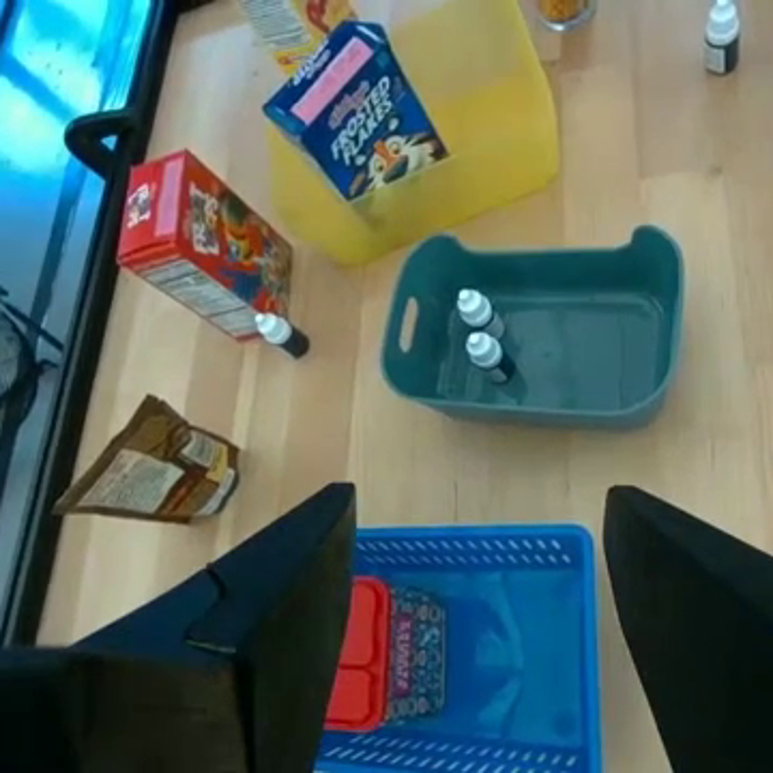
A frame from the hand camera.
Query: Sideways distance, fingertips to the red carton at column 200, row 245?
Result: 14.1 cm to the left, approximately.
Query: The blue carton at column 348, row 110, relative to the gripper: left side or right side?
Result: left
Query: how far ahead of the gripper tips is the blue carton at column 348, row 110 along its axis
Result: The blue carton at column 348, row 110 is 33.0 cm ahead.
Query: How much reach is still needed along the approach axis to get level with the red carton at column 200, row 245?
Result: Approx. 33.0 cm.
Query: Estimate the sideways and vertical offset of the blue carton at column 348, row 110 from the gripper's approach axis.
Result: Move the gripper 4.9 cm to the left and 7.2 cm up.
